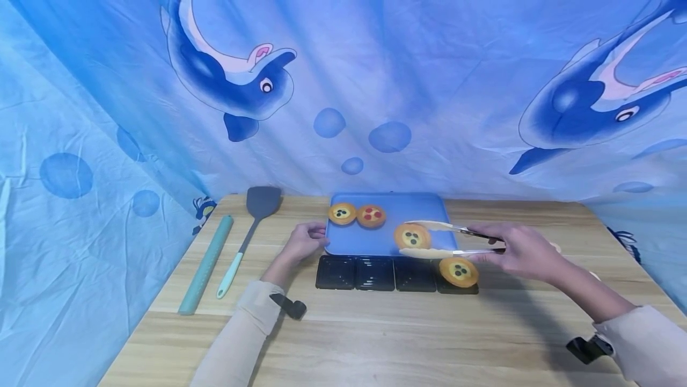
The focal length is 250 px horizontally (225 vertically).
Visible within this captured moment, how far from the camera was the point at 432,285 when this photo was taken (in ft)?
1.675

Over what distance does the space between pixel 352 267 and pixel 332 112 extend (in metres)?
0.367

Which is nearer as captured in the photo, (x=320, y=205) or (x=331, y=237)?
(x=331, y=237)

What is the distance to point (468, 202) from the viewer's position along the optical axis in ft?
2.346

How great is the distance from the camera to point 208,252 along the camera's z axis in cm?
55.9

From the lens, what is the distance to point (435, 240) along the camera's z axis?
59.4cm

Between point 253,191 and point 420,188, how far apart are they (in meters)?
0.450

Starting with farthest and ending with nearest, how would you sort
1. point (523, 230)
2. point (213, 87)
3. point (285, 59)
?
point (213, 87)
point (285, 59)
point (523, 230)

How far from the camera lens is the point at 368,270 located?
538 mm

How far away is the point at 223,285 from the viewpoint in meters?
0.510

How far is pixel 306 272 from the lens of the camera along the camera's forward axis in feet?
1.778

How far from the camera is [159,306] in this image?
1.608ft

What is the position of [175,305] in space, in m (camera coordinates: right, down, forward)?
(-0.340, 0.245, 0.488)

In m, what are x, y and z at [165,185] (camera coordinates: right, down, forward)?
(-0.399, -0.019, 0.540)

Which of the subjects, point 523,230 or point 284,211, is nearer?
point 523,230

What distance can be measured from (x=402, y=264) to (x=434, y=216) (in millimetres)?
178

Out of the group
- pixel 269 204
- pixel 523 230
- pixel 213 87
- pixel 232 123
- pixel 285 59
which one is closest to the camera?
pixel 523 230

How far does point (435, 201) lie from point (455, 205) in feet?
0.251

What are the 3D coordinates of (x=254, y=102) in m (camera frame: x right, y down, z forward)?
(-0.182, -0.193, 0.480)

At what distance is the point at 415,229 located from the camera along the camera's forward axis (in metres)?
0.493

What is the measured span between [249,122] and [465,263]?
552mm

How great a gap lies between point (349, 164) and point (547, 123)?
39.2 cm
